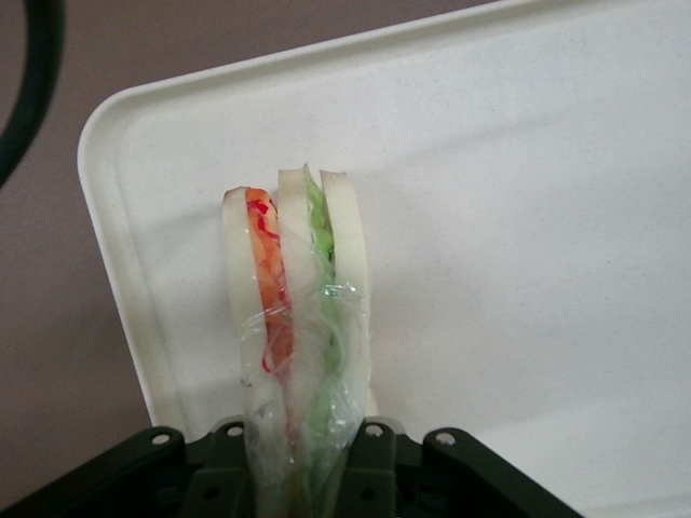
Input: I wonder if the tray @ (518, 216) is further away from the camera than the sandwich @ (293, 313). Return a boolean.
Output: True
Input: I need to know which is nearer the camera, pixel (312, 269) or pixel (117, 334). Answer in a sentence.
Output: I'd say pixel (312, 269).
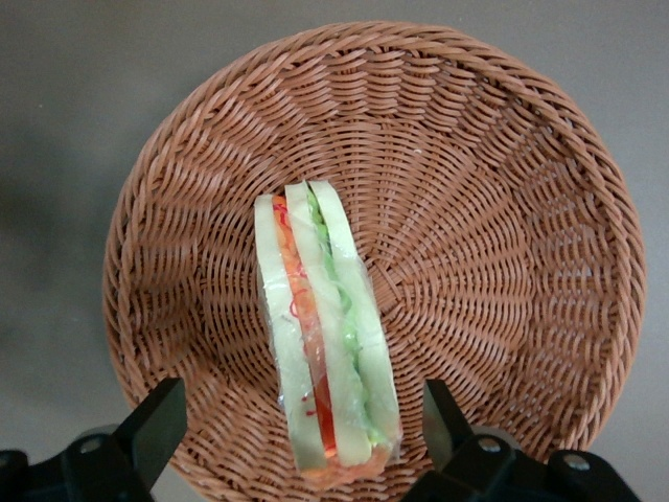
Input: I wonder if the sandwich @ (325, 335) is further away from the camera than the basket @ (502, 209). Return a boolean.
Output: False
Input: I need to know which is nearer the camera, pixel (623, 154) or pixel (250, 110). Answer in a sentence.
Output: I'd say pixel (250, 110).
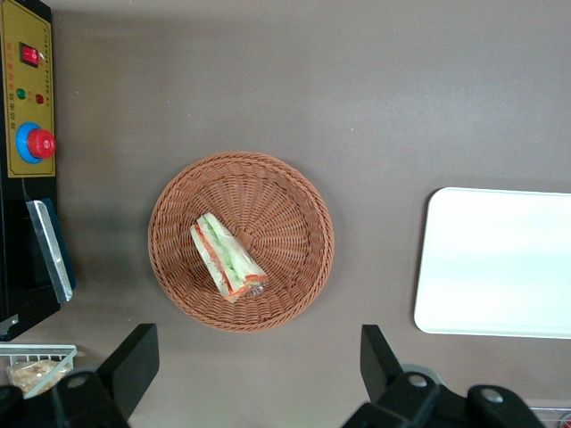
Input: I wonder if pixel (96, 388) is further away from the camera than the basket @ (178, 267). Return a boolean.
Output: False
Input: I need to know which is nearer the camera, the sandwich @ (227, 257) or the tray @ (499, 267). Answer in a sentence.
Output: I'd say the sandwich.
